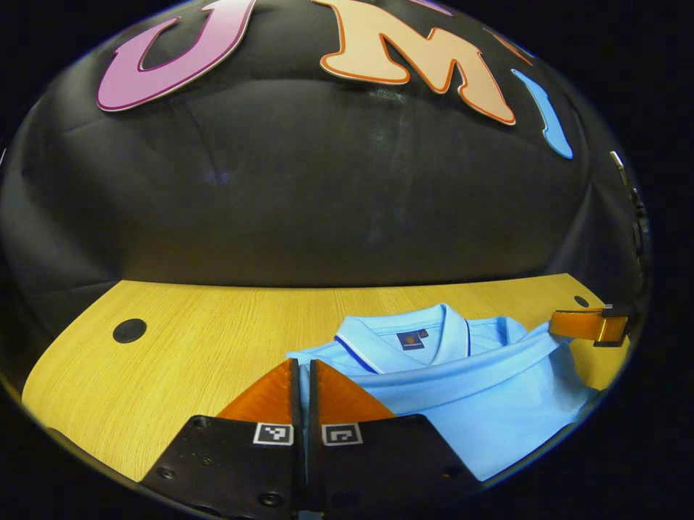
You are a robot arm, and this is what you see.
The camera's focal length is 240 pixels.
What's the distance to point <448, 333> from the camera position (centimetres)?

It's about 23.9 centimetres away.

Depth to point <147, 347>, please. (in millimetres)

Roughly 165 millimetres from the viewpoint.

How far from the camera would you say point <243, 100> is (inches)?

7.3 inches from the camera.

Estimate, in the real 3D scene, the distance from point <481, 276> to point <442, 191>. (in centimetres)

approx 20.3 centimetres

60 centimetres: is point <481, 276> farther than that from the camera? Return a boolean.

False

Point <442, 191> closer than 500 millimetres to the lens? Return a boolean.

True

